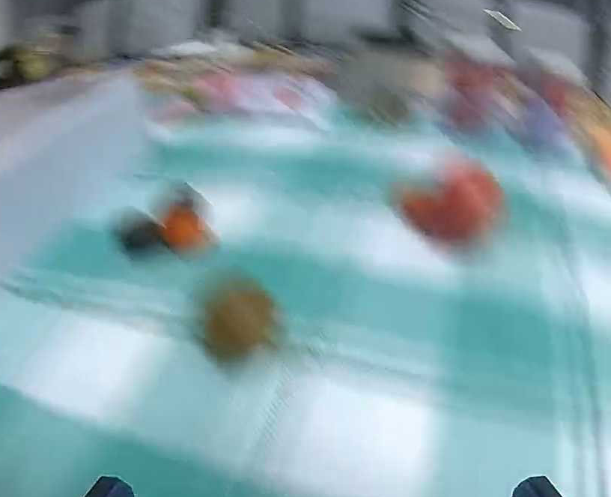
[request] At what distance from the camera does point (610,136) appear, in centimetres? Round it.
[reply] 52
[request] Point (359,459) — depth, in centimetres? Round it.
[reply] 21
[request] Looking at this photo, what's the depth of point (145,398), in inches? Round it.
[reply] 9
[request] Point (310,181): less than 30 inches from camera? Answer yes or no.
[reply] yes
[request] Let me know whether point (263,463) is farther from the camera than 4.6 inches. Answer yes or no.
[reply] yes
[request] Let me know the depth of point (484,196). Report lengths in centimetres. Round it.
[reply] 32
